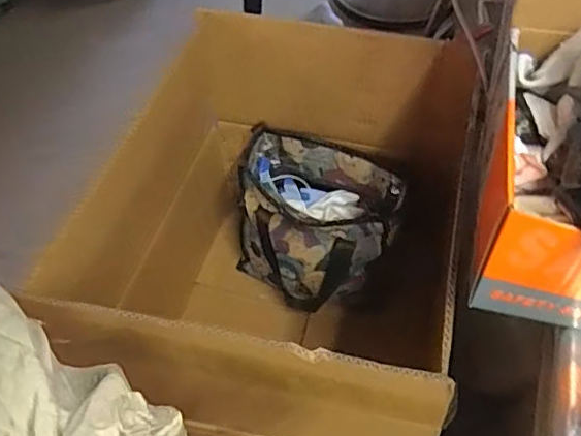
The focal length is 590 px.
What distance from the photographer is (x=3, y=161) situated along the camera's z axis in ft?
5.26

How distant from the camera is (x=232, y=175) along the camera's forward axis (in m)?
1.06

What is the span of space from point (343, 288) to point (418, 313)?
129 millimetres

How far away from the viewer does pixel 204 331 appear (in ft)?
1.60

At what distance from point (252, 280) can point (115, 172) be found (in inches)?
13.49

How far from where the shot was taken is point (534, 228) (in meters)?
0.36

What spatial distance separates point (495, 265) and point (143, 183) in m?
0.51

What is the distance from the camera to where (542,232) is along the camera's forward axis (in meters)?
0.36

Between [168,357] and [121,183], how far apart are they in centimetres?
28.0

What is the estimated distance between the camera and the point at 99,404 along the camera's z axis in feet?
1.21

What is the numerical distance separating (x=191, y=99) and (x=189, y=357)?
41.8cm

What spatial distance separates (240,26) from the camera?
0.81 metres

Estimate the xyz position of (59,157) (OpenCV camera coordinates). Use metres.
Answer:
(-0.594, -0.154, 1.591)

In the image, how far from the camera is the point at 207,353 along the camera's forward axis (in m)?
0.51

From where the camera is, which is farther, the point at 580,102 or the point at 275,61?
the point at 275,61

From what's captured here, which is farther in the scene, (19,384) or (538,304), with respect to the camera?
(538,304)

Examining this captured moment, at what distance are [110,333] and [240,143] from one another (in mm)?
518

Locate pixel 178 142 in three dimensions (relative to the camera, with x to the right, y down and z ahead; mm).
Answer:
(-151, -102, 822)

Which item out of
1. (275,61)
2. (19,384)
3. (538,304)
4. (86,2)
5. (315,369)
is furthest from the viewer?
(86,2)

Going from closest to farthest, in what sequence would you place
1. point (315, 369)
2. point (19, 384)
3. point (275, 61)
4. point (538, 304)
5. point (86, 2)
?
1. point (19, 384)
2. point (538, 304)
3. point (315, 369)
4. point (275, 61)
5. point (86, 2)

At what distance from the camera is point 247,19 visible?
0.80 meters

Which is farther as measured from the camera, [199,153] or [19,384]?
[199,153]

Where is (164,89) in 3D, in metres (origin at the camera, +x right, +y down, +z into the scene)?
(-0.154, -0.158, 0.756)
